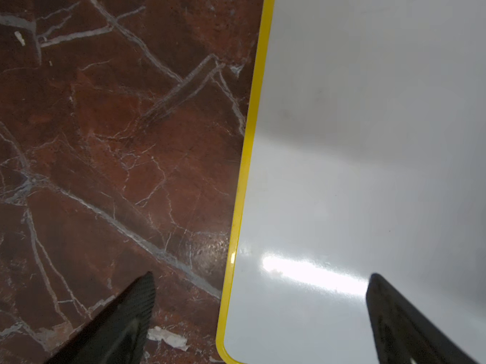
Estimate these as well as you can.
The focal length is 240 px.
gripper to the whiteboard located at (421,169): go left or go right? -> right
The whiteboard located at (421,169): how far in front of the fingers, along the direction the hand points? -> 61 millimeters
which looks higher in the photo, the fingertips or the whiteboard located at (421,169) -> the whiteboard located at (421,169)
